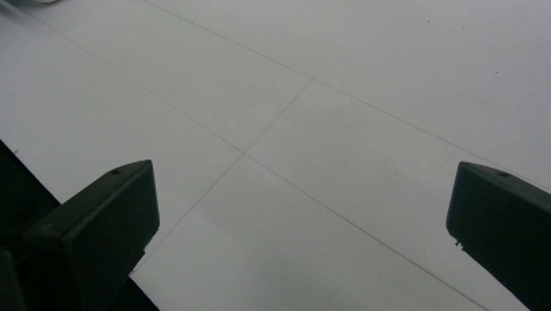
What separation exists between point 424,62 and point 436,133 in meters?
0.08

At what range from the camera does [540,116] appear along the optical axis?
21.7 centimetres

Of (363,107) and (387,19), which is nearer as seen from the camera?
(363,107)

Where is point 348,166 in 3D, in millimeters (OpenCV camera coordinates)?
(52, 8, 208)

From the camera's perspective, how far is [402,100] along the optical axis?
23.6 cm

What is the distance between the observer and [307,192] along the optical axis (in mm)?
201

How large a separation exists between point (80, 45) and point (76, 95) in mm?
76

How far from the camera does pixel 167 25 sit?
1.034 feet

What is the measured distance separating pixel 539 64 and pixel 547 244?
25.9 centimetres

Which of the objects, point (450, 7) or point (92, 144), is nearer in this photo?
point (92, 144)

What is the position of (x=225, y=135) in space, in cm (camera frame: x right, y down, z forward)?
(-3.9, -1.5, 23.1)

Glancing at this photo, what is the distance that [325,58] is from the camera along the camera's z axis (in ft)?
0.88

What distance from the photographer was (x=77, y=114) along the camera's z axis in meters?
0.26

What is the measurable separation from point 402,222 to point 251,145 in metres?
0.12

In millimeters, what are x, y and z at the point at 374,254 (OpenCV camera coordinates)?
(59, 60, 176)

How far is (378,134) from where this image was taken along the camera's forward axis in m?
0.22

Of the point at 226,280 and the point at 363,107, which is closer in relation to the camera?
the point at 226,280

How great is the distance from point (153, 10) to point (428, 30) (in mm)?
292

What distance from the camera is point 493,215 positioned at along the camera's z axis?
0.08 m

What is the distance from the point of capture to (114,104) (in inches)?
10.18

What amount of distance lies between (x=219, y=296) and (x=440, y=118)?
0.20m

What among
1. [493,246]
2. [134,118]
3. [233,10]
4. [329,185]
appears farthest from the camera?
[233,10]

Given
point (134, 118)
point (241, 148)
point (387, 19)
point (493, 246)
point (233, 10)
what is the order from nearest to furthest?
point (493, 246), point (241, 148), point (134, 118), point (387, 19), point (233, 10)
